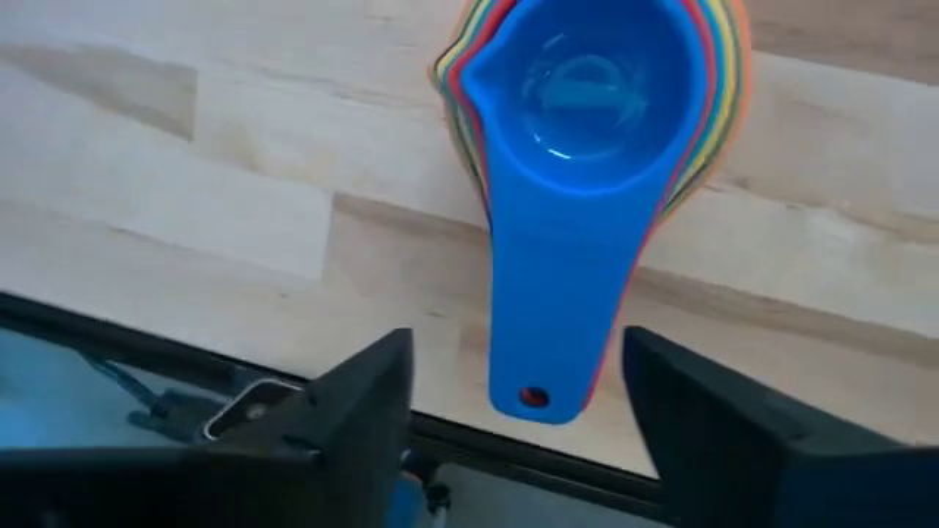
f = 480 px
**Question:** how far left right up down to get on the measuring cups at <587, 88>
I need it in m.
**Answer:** right 0.019 and up 0.055

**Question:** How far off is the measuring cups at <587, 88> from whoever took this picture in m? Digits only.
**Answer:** 0.128

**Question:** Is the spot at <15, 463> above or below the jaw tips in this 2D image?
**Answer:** below

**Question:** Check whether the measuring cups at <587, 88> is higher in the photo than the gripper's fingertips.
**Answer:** yes

